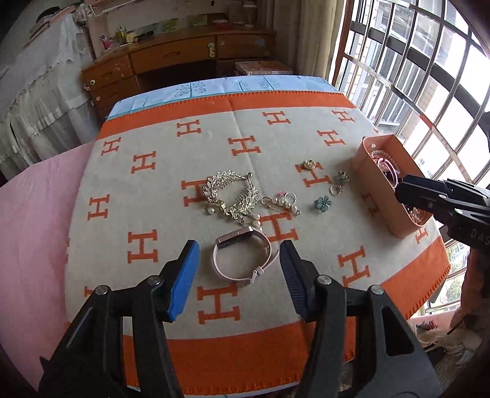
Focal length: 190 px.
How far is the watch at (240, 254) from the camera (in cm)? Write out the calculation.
Actual span: about 7.0 cm
Edge pixels: (219, 275), (263, 233)
Span in the image = sqrt((263 - 219)^2 + (275 - 233)^2) = 61 px
Depth = focal length * actual span / span in the image = 190 * 7.0 / 61 = 21.8 cm
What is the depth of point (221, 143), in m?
0.310
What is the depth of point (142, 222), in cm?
23.1
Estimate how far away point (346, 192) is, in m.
0.257
